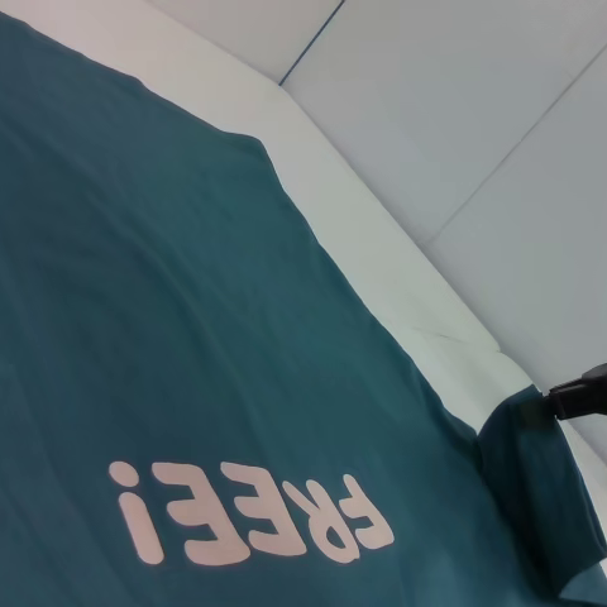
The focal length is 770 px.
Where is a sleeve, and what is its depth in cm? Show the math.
Pixel: (540, 493)
Edges: (513, 527), (586, 491)
Span in pixels = √((586 − 513)² + (527 − 491)²) = 81 px
Actual span ≈ 5.9 cm
Distance from the camera = focal length × actual span ÷ span in pixels = 770 × 5.9 ÷ 81 = 56.1 cm
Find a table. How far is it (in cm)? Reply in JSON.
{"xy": [400, 304], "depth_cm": 77.6}
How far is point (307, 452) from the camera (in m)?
0.431
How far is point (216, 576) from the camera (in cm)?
31.0
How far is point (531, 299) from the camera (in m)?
0.942
